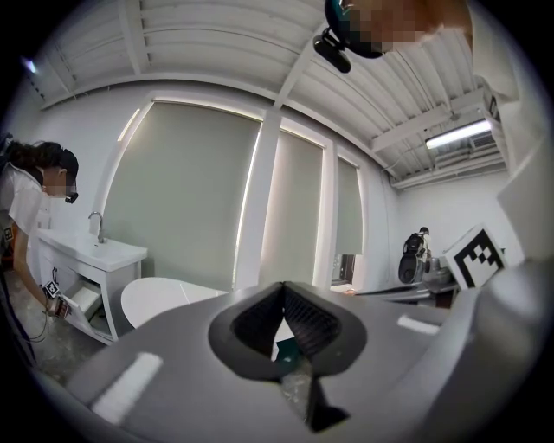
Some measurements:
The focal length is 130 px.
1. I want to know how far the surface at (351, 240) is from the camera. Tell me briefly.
Depth: 6.2 ft.
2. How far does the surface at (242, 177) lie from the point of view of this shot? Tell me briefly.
Depth: 4.3 ft.
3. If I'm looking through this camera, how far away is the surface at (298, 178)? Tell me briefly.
Close to 5.1 ft.
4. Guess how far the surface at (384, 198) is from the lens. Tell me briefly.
About 6.8 ft.
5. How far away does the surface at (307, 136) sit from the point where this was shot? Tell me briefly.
Close to 5.3 ft.
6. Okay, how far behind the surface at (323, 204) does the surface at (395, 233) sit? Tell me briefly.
About 1.8 ft.
